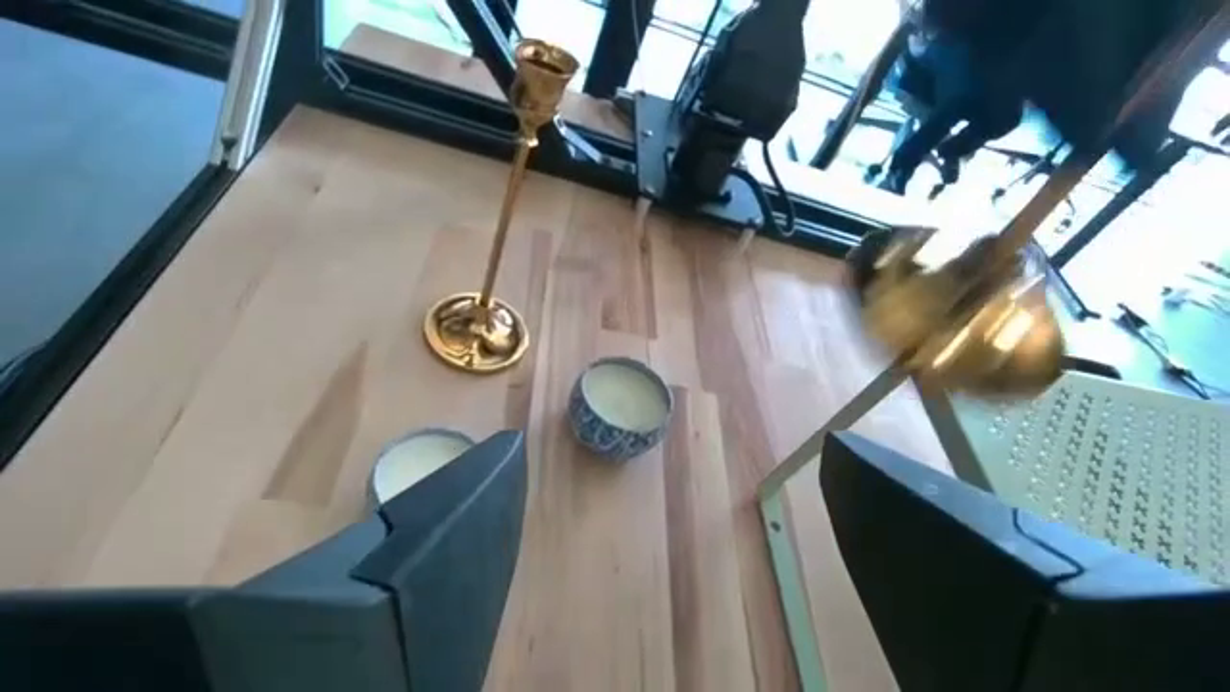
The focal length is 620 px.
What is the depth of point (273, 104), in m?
0.49
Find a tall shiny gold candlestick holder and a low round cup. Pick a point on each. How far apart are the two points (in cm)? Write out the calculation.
Tall shiny gold candlestick holder: at (475, 333), depth ≈ 39.7 cm
Low round cup: at (621, 402), depth ≈ 37.5 cm
Offset in the image plane ≈ 10.2 cm
Depth offset = 39.7 - 37.5 = 2.2 cm
Distance = √(offset in the image plane² + depth offset²) = √(10.2² + 2.2²) = 10.4 cm
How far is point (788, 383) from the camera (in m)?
0.48
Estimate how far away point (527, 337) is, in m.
0.42
